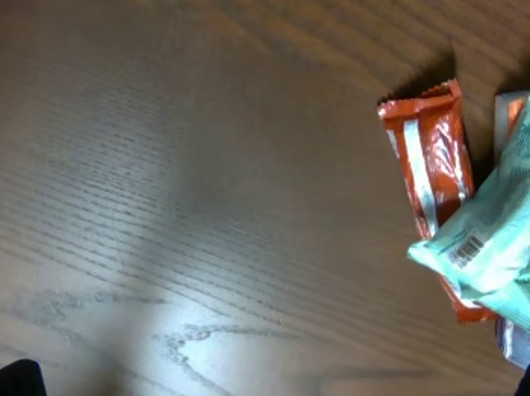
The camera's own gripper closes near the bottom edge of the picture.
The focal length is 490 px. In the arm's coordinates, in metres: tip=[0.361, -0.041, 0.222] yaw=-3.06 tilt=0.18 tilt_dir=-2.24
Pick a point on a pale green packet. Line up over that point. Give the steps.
Pale green packet: at (489, 247)
Where the gripper would land: (232, 152)
Gap right in the picture ≈ 0.144 m
Gap up in the picture ≈ -0.043 m
Picture right, in the arm's axes = (cos(yaw), sin(yaw)) = (cos(-3.06), sin(-3.06)) = (-0.997, -0.082)
Picture up, in the arm's axes = (-sin(yaw), cos(yaw)) = (0.082, -0.997)
Move = gap right × picture right + gap up × picture up = 0.144 × (-0.997, -0.082) + (-0.043) × (0.082, -0.997) = (-0.147, 0.031) m
Target = tip + move = (0.361, -0.041) + (-0.147, 0.031) = (0.214, -0.010) m
Length of the move = √((-0.147)² + 0.031²) = 0.150 m
Already lined up (within 0.02 m)? 0.150 ≥ 0.02, so no
